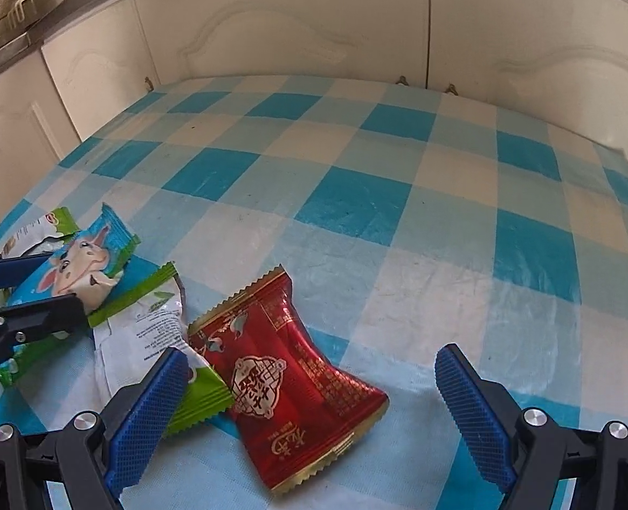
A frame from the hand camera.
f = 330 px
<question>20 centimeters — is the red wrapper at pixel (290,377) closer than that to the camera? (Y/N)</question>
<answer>Y</answer>
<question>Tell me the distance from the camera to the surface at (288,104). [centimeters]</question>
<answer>Close to 29.3 centimeters.</answer>
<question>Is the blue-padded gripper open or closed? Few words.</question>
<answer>It is open</answer>
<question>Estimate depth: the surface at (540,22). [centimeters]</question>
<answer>I'd estimate 19.1 centimeters.</answer>
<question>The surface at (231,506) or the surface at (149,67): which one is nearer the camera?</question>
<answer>The surface at (231,506) is nearer the lens.</answer>
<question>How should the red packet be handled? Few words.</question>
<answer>Grip gently, avoid crushing it</answer>
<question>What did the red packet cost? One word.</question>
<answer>Unknown</answer>
